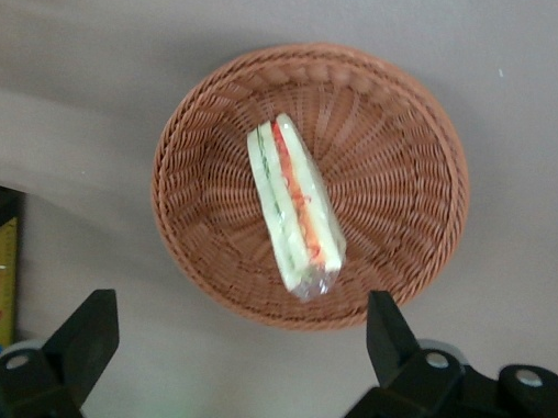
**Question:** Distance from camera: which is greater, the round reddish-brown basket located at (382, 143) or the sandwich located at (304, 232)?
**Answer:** The round reddish-brown basket.

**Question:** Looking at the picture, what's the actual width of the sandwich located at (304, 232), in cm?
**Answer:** 5.8 centimeters.

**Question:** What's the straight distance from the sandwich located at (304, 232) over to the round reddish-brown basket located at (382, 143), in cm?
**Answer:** 12.7 centimeters.

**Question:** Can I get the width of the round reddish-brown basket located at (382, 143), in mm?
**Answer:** 288 millimeters.

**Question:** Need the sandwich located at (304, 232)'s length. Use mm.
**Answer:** 158 millimeters.

